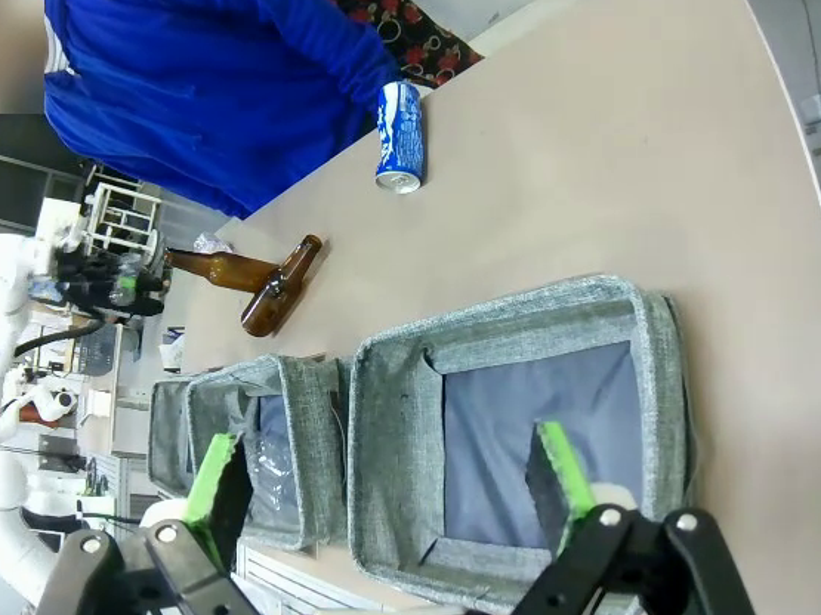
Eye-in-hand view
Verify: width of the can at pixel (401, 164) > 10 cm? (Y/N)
N.
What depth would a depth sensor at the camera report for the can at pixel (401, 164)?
Around 57.7 cm.
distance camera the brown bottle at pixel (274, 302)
Around 77.4 cm.
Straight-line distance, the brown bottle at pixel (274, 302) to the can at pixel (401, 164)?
Around 30.9 cm.
